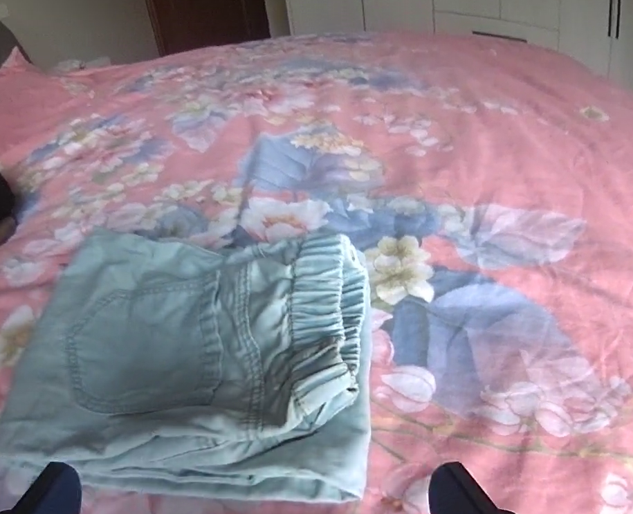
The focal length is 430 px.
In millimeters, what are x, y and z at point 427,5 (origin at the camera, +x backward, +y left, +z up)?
(-1988, -638, 1399)

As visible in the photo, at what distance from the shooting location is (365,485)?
19.9 centimetres

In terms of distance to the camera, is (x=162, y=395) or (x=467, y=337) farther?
(x=467, y=337)

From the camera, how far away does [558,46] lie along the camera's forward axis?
2.001 metres

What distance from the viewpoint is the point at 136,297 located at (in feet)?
0.958

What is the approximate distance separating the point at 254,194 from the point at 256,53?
2.872ft

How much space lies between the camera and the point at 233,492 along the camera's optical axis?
0.191m

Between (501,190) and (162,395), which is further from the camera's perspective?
(501,190)

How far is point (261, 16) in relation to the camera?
2.959 meters

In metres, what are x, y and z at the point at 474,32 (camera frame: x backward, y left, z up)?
(-2.050, -0.909, 1.297)

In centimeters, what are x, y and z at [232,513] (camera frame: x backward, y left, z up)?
(-18.7, 4.1, -13.1)

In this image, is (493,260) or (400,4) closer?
(493,260)

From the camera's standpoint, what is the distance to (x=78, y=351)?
251 millimetres

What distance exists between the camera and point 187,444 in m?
0.199

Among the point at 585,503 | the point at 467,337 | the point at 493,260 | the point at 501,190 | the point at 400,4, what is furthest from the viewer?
the point at 400,4

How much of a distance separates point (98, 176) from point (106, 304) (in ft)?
1.023

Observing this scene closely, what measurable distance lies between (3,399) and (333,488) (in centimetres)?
25.7

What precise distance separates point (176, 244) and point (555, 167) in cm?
42.8

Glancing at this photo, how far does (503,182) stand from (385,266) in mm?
200

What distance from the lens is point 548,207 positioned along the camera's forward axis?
1.281ft

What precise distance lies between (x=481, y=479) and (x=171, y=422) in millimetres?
171

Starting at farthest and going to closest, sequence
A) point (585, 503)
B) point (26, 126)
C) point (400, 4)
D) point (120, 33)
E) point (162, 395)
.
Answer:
point (120, 33), point (400, 4), point (26, 126), point (162, 395), point (585, 503)

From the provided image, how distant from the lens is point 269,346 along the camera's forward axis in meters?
0.242
